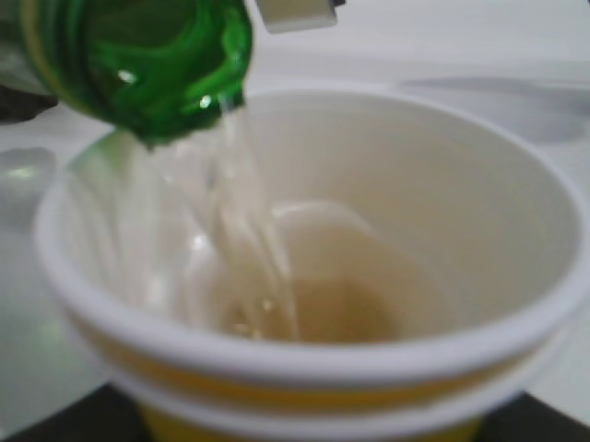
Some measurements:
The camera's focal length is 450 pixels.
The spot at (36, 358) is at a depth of one hundred seventy millimetres.
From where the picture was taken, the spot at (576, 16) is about four hundred forty-seven millimetres away.
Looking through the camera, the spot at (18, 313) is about one hundred eighty-seven millimetres away.
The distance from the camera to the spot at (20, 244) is two hundred twenty-one millimetres.
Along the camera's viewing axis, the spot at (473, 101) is three hundred thirty millimetres out.
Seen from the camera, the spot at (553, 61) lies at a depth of three hundred seventy-five millimetres.
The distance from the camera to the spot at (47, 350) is one hundred seventy-three millimetres.
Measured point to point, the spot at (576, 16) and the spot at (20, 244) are five hundred nine millimetres apart.
